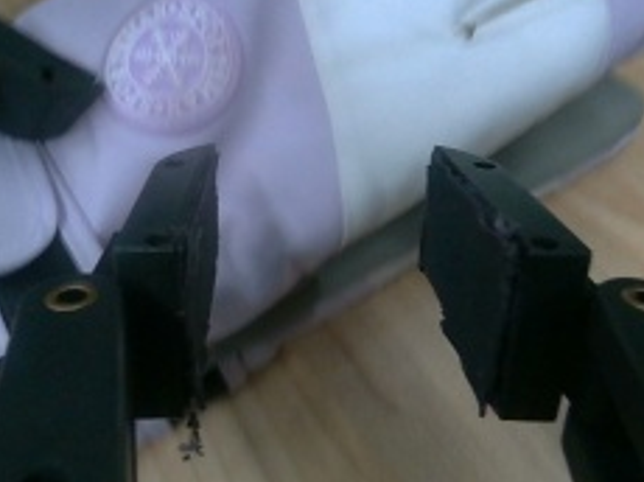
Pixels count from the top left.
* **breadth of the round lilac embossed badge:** 2.7 cm
